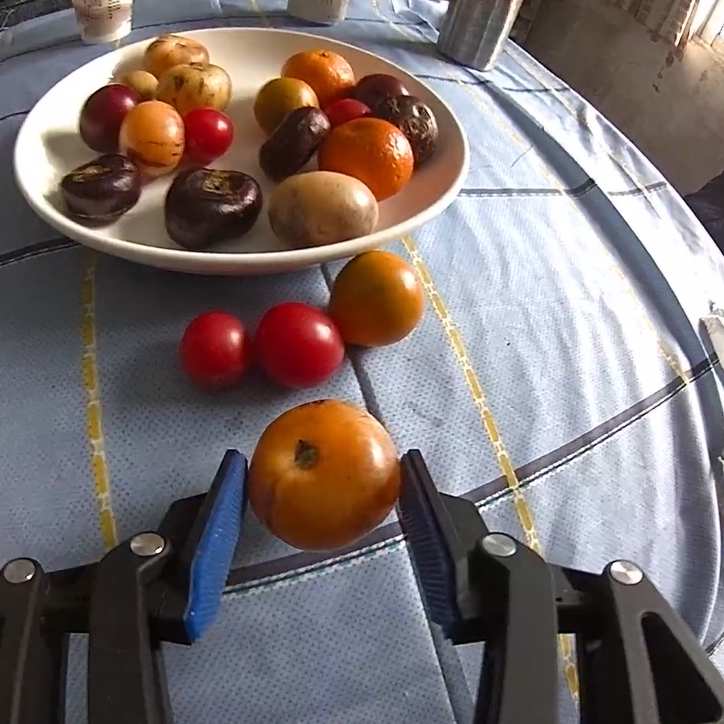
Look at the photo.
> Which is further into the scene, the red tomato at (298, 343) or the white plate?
white plate
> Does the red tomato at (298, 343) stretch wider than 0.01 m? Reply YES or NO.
YES
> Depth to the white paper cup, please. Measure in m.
0.294
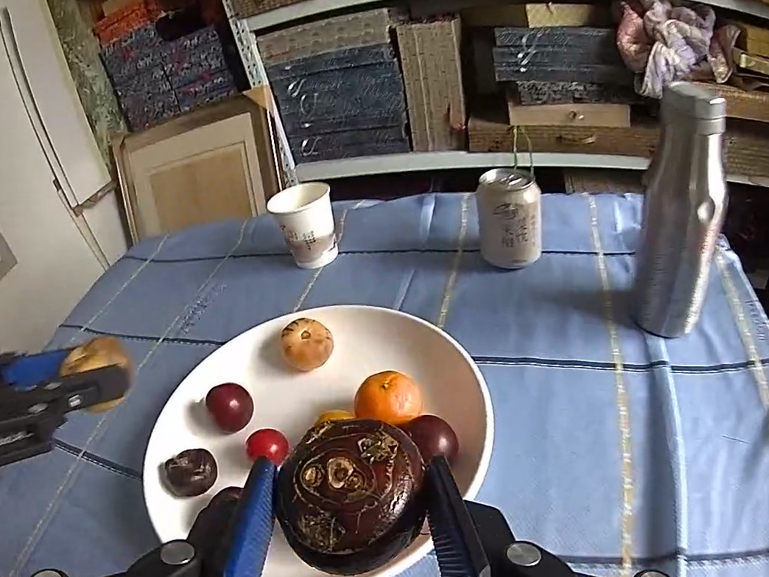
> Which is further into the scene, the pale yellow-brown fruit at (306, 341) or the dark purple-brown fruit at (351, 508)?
pale yellow-brown fruit
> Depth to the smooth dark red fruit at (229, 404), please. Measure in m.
0.339
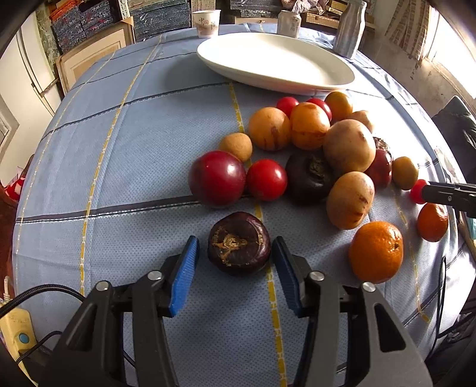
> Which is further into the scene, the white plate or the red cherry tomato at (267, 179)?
white plate
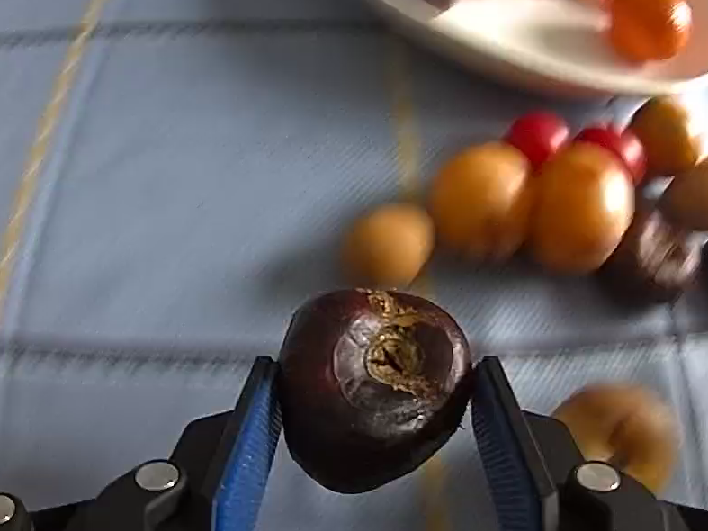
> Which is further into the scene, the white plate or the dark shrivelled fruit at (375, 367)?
white plate
